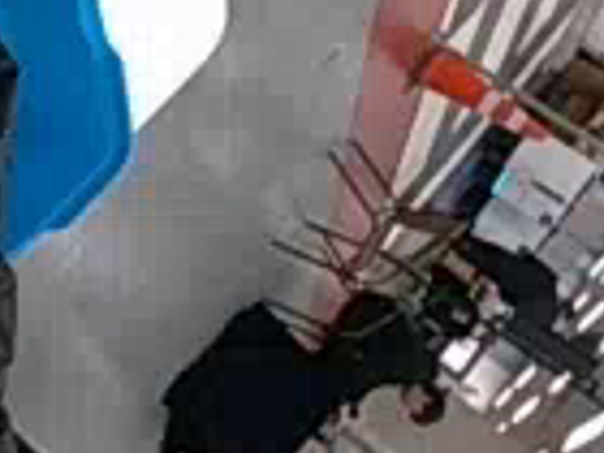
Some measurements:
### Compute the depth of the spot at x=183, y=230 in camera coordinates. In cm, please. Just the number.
365.5

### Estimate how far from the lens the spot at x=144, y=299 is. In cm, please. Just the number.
381.9

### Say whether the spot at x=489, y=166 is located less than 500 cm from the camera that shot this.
No.

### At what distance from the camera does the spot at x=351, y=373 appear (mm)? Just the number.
5027

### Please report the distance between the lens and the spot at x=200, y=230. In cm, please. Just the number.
386.5

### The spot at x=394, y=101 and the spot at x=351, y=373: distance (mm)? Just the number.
1502

